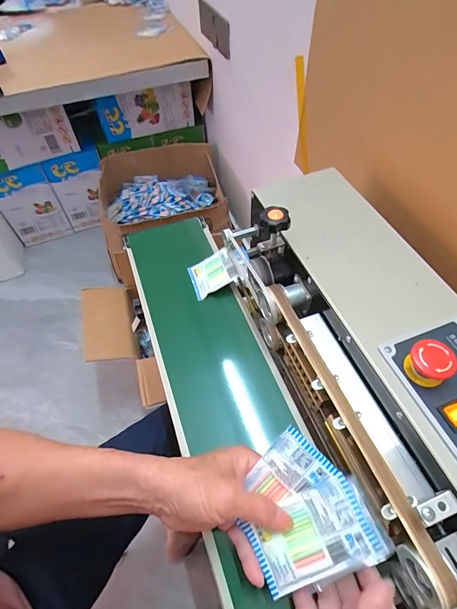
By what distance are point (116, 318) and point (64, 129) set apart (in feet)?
2.31

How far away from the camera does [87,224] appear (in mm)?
1479

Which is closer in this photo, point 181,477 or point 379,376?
point 181,477

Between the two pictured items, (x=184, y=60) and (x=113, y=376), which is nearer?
(x=113, y=376)

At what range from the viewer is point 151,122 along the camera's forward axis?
1273mm

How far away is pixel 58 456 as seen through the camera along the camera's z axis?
1.036 feet

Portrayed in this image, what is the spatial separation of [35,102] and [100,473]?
1.16 meters

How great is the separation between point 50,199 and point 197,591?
1401 millimetres

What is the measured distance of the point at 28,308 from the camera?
127.2cm

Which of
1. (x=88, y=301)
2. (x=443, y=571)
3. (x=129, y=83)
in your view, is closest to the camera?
(x=443, y=571)

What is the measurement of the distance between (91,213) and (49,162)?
0.850 ft

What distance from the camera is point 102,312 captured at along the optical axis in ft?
3.25

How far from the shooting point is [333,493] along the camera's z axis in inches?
11.97

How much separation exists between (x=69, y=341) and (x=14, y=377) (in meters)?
0.22

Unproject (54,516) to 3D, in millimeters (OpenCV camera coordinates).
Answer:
(-161, 196, 312)

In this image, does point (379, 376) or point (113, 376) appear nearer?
point (379, 376)

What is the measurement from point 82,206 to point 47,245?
23.4 centimetres

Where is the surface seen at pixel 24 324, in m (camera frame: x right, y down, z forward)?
(-0.749, 0.074, 1.238)

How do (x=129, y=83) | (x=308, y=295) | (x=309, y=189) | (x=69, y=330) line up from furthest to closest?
(x=69, y=330) > (x=129, y=83) > (x=309, y=189) > (x=308, y=295)

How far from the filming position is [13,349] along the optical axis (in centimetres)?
120.0

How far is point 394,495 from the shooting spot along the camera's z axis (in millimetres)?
298

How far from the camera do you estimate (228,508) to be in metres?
0.28

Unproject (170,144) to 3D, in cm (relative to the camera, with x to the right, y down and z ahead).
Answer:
(-22.5, -62.3, 131.3)
